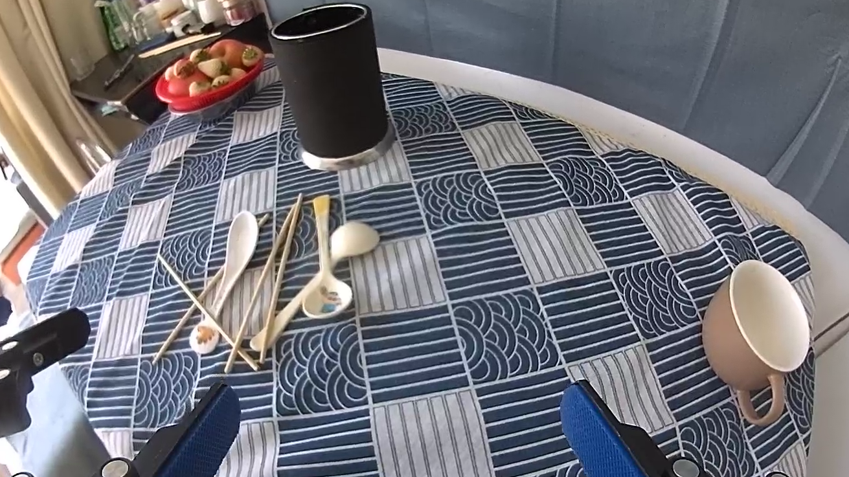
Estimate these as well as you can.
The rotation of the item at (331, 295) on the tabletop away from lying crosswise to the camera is 84 deg.
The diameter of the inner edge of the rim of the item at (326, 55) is 0.096 meters.
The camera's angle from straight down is 39 deg.
